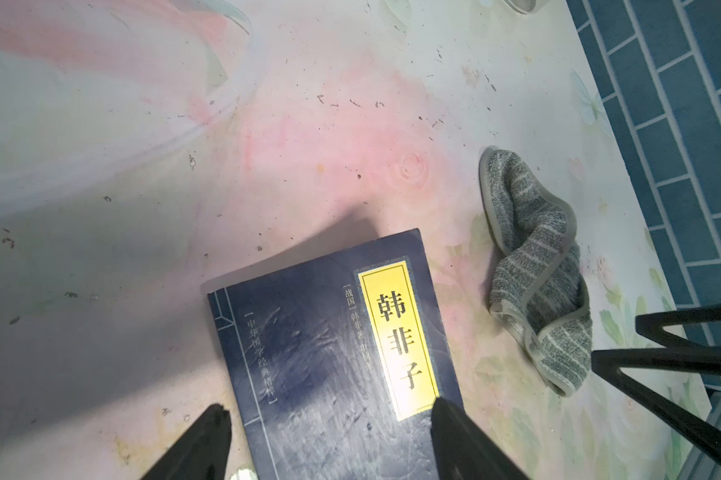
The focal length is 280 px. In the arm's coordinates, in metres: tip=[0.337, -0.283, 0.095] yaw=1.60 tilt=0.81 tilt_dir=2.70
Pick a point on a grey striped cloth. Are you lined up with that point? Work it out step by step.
Grey striped cloth: pixel (539, 293)
Where the gripper would land if it went straight down: (277, 371)
Error right in the picture ≈ 0.220 m
Error up in the picture ≈ 0.046 m
Picture right, in the arm's axes = (cos(yaw), sin(yaw)) = (cos(1.60), sin(1.60)) = (-0.029, 1.000)
Picture up, in the arm's axes = (-sin(yaw), cos(yaw)) = (-1.000, -0.029)
Move = error right × picture right + error up × picture up = 0.220 × (-0.029, 1.000) + 0.046 × (-1.000, -0.029) = (-0.052, 0.219) m
Target = tip + move = (0.337, -0.283) + (-0.052, 0.219) = (0.285, -0.064) m
Length of the move = √((-0.052)² + 0.219²) = 0.225 m
Lined up (within 0.02 m)? 0.225 ≥ 0.02, so no
